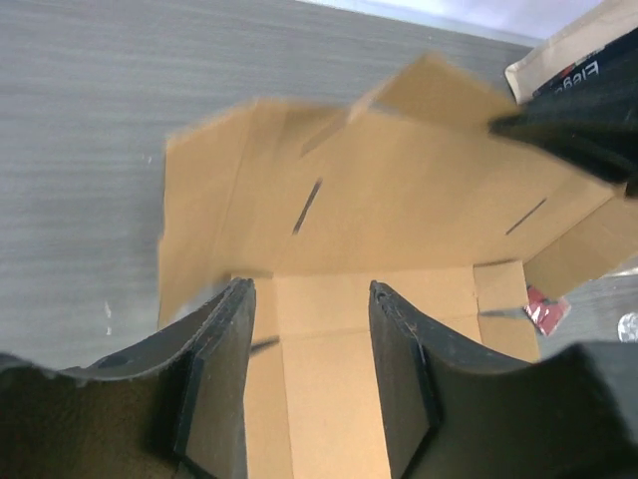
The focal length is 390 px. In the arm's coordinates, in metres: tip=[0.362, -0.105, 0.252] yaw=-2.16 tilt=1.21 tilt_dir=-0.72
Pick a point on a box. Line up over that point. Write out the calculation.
Box: pixel (311, 200)
Where the gripper would land: (227, 336)
Offset right in the picture: about 0.039 m
Offset up in the picture: about 0.091 m
Picture right, in the arm's axes = (cos(yaw), sin(yaw)) = (cos(-2.16), sin(-2.16)) = (-0.556, -0.831)
Picture up, in the arm's axes = (-sin(yaw), cos(yaw)) = (0.831, -0.556)
Move = offset right * picture right + offset up * picture up = 0.039 * (-0.556, -0.831) + 0.091 * (0.831, -0.556) = (0.054, -0.083) m
New position = tip + move = (0.362, -0.105) + (0.054, -0.083) = (0.416, -0.188) m
Distance to move = sqrt(0.054^2 + (-0.083)^2) = 0.099 m
Already lined up (within 0.02 m)? 0.099 >= 0.02, so no
